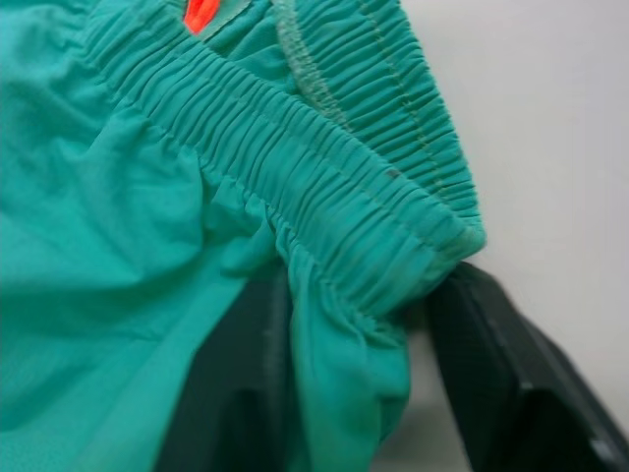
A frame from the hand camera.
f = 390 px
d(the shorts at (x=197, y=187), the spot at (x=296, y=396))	52 mm.
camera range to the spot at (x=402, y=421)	87 mm.
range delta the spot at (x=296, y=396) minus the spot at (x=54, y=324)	-22 mm.
